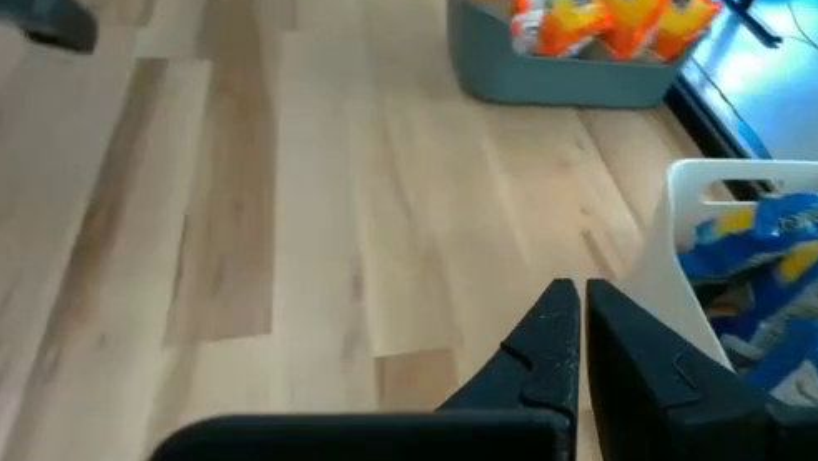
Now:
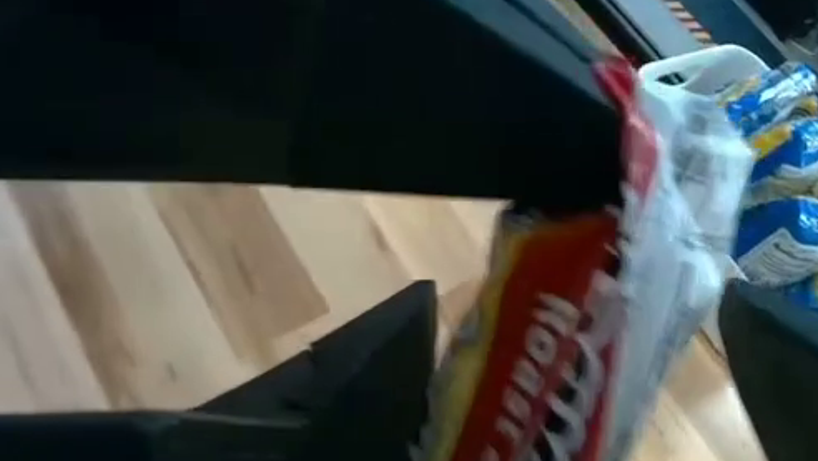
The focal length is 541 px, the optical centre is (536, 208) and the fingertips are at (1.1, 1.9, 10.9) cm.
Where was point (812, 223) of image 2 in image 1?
out of view
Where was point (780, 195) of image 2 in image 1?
[808, 315]
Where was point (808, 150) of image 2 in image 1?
out of view
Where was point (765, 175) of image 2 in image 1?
[803, 291]
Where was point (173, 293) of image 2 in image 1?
[152, 279]
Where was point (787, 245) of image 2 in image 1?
[813, 388]
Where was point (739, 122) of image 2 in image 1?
[774, 222]
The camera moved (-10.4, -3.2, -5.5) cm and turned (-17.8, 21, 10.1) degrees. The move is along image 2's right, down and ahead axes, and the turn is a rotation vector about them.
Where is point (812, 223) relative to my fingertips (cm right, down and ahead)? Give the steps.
In image 1: out of view, so can't triangulate
Depth ≈ 27.2 cm
Right of the camera = (x - centre x) * depth / focal length = (812 - 536) * 27.2 / 541 = 13.9 cm
Down from the camera = (y - centre y) * depth / focal length = (223 - 208) * 27.2 / 541 = 0.8 cm
From the fingertips = (right, down, depth) - fingertips = (13.9, 0.8, 27.2) - (1.1, 1.9, 10.9) = (12.8, -1.1, 16.3) cm
Would closing now pinch that exact spot? no
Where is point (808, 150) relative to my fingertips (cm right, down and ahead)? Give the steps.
In image 1: out of view, so can't triangulate
Depth ≈ 29.6 cm
Right of the camera = (x - centre x) * depth / focal length = (808 - 536) * 29.6 / 541 = 14.9 cm
Down from the camera = (y - centre y) * depth / focal length = (150 - 208) * 29.6 / 541 = -3.2 cm
From the fingertips = (right, down, depth) - fingertips = (14.9, -3.2, 29.6) - (1.1, 1.9, 10.9) = (13.8, -5.1, 18.7) cm
Would closing now pinch that exact spot? no
